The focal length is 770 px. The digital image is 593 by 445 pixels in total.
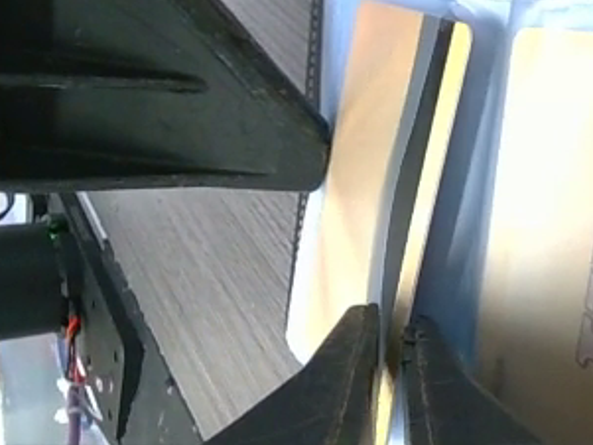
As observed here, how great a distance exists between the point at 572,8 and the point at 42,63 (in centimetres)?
10.1

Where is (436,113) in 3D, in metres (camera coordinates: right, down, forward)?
(0.026, -0.020, 0.140)

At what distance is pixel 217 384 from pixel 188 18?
0.556 feet

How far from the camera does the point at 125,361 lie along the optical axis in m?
0.369

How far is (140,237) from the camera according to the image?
14.15 inches

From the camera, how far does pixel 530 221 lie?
4.82 inches

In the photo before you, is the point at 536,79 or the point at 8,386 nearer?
the point at 536,79

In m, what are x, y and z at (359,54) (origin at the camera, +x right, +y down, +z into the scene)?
(0.014, -0.037, 0.169)

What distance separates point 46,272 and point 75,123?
0.269 m

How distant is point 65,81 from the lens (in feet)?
0.518

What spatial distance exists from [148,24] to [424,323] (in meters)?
0.081

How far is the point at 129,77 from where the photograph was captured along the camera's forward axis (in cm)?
16.1

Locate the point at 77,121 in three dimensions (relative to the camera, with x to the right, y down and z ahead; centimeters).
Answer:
(-4.5, -2.1, 17.0)

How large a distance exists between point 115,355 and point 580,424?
0.981 feet

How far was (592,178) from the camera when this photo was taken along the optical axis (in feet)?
0.366

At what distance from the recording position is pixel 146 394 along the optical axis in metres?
0.370

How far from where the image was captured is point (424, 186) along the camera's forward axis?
142mm

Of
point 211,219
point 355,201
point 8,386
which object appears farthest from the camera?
point 8,386

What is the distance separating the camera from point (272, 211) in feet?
0.775

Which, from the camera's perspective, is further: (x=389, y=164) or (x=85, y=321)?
(x=85, y=321)

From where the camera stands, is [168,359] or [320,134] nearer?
[320,134]

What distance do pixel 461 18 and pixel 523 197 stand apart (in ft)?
0.129

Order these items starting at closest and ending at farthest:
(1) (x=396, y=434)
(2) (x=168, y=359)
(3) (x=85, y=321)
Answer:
1. (1) (x=396, y=434)
2. (2) (x=168, y=359)
3. (3) (x=85, y=321)
